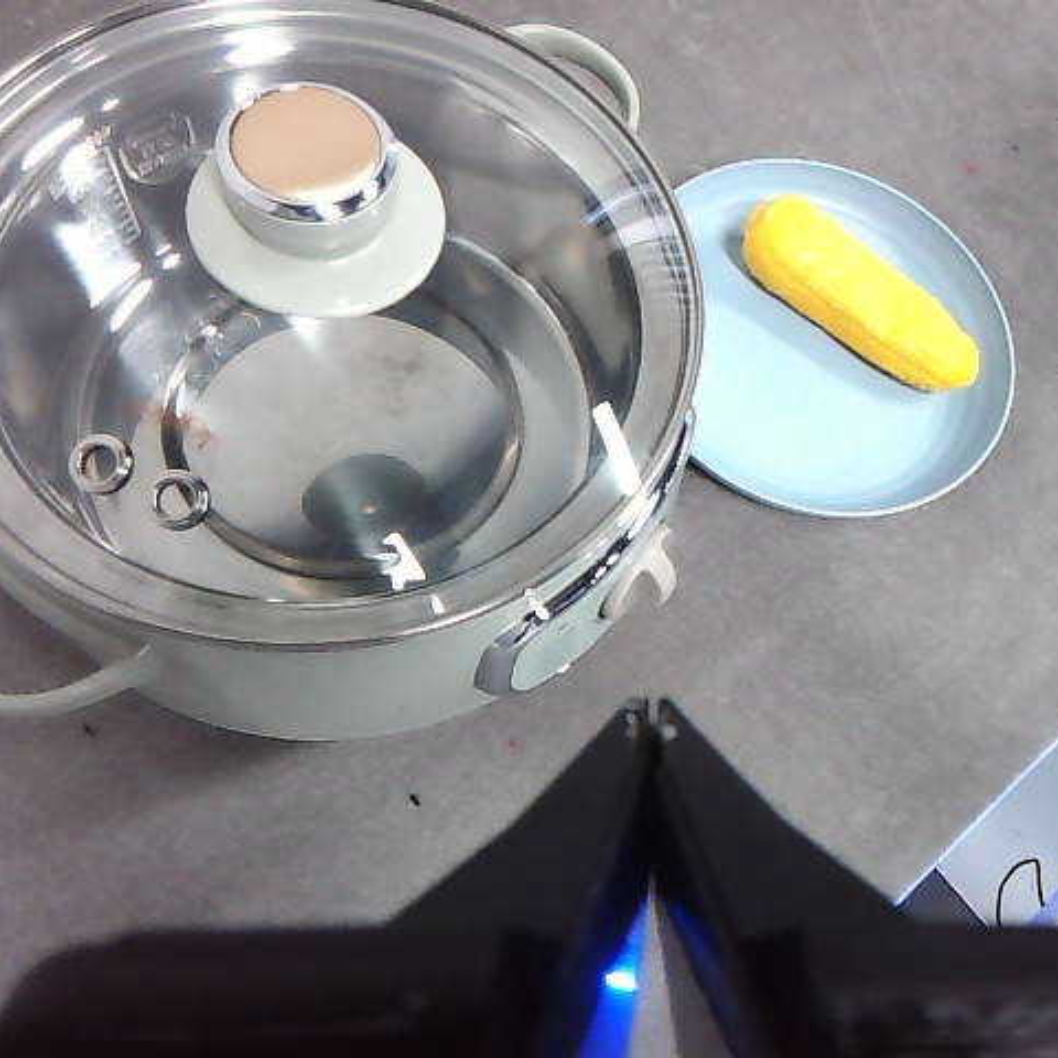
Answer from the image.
What does the corn measure lengthwise? Use centimeters. Format: JSON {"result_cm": 13.4}
How about the round knob, does it exceed 2 centimetres across? Format: JSON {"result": true}
In the real world, how wide is the corn? Use centimeters. Format: JSON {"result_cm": 4.5}
